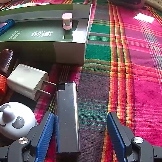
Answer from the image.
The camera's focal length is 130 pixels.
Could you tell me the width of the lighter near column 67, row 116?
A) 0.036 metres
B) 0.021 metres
B) 0.021 metres
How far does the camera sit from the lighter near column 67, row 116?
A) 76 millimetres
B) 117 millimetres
B) 117 millimetres
